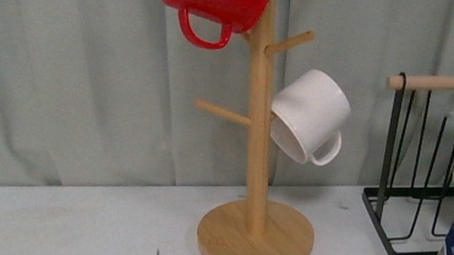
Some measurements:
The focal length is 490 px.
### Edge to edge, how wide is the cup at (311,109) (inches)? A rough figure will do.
3 inches

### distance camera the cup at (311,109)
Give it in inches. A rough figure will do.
18 inches

